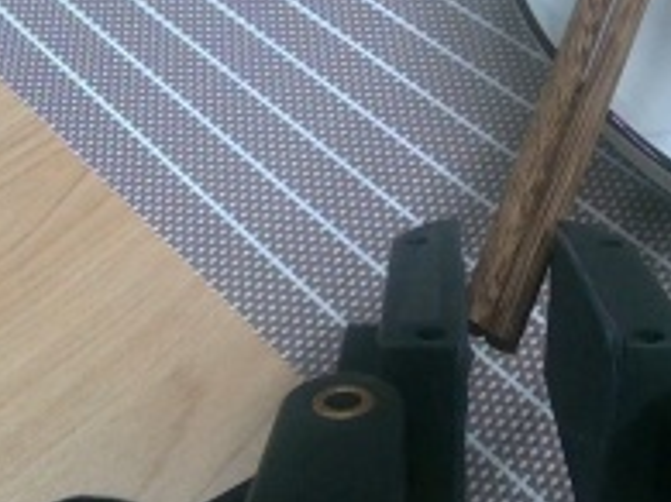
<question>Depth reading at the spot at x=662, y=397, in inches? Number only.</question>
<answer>2.9</answer>
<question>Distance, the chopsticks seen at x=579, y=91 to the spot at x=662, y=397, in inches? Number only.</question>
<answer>2.0</answer>
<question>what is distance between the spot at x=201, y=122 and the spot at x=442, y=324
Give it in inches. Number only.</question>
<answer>4.3</answer>
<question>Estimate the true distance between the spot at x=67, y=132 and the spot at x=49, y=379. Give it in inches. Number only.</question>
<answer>2.4</answer>
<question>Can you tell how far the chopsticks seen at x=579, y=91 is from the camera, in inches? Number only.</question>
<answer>4.1</answer>
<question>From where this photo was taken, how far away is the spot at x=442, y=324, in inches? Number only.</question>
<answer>3.2</answer>
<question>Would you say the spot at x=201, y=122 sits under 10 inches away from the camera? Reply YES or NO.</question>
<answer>YES.</answer>
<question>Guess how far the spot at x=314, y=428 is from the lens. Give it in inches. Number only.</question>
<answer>2.7</answer>
